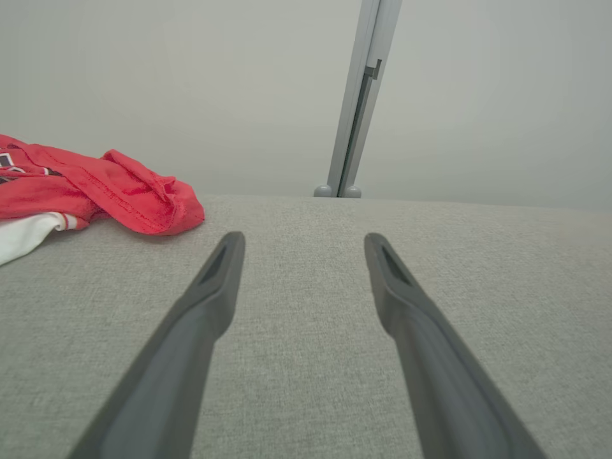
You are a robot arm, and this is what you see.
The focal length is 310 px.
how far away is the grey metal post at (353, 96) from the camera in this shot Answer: 59 centimetres
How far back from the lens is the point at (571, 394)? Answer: 19 centimetres
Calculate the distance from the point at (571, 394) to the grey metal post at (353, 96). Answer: 54 centimetres
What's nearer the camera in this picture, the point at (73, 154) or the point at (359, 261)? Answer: The point at (359, 261)
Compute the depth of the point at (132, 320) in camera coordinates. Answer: 20 centimetres
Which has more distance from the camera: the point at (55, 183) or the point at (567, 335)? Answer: The point at (55, 183)
